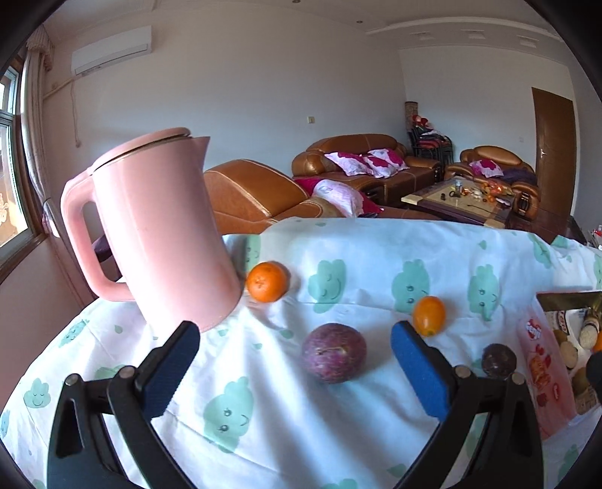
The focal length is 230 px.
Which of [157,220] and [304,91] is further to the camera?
[304,91]

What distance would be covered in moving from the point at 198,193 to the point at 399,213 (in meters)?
1.421

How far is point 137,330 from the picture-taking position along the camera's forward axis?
0.240m

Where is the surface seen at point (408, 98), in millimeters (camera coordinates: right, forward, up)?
(2227, 3295, 3107)

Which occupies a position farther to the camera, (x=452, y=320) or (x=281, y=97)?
(x=281, y=97)

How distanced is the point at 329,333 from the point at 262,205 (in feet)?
3.040

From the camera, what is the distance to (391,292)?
0.783ft

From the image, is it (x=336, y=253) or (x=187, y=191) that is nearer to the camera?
(x=187, y=191)

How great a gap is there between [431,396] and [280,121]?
2.671 m

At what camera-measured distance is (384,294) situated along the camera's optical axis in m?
0.241

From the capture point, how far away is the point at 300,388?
6.42 inches

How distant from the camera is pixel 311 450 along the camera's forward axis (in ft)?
0.386

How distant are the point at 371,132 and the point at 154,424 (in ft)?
12.447

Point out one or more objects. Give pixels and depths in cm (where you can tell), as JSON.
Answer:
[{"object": "purple passion fruit", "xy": [334, 353], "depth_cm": 14.7}, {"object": "dark passion fruit", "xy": [499, 361]}, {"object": "small orange", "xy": [428, 315], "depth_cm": 18.1}, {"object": "tall pink jug", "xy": [162, 233], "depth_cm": 19.3}, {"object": "mandarin", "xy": [267, 281], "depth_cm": 25.7}]

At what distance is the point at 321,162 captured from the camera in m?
2.275

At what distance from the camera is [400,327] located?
98mm

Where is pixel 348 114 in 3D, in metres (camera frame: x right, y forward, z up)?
(0.759, 2.702, 1.982)

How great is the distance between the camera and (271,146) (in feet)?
7.479
